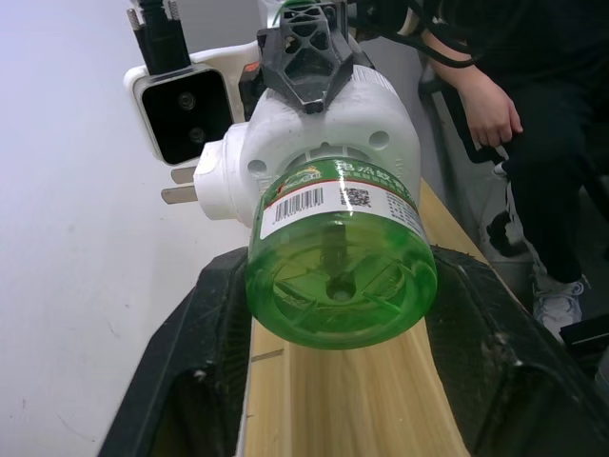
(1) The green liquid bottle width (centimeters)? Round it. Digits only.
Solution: 4
